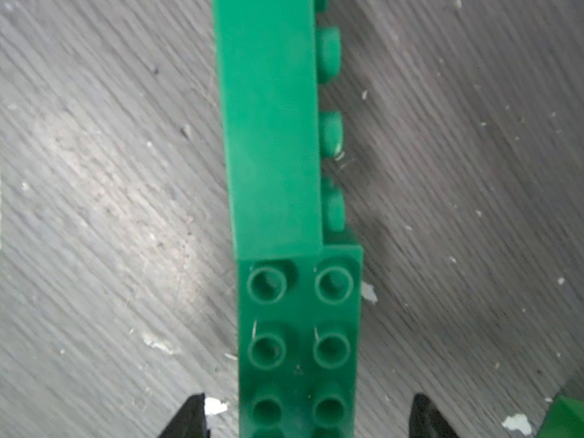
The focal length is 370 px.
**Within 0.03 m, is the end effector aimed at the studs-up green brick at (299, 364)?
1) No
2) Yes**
2) Yes

